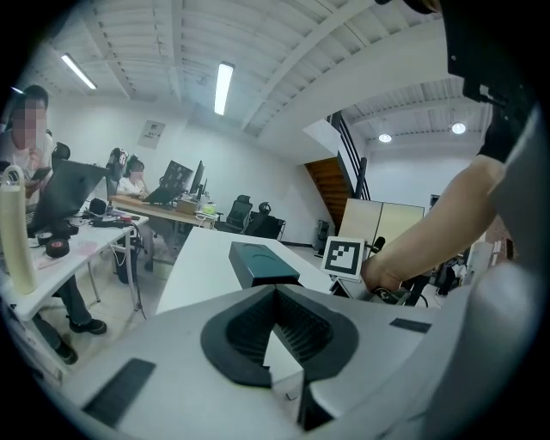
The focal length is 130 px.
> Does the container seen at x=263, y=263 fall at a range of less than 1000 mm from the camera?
yep
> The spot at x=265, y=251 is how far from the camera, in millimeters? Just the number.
545
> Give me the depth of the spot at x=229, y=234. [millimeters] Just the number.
945
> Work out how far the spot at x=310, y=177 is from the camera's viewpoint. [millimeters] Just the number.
4994
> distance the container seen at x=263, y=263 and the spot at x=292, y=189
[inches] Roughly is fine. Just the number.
175
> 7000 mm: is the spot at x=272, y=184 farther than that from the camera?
nope
